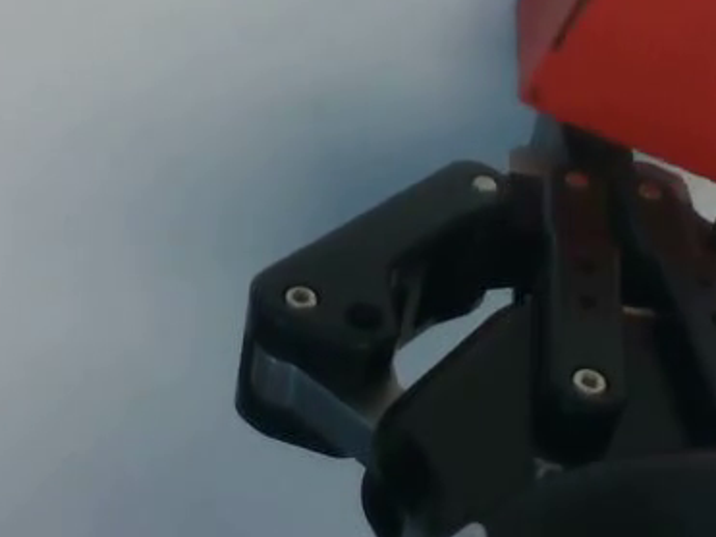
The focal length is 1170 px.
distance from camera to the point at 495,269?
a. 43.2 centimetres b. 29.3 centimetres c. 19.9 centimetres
c
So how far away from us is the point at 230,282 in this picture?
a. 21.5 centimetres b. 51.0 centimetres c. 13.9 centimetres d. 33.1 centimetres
d
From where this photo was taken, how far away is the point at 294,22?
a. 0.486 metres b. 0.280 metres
b
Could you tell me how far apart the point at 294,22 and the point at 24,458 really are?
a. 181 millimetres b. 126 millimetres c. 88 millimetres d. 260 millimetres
a
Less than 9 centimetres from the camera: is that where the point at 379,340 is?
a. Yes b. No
b
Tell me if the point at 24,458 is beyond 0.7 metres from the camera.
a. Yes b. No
b
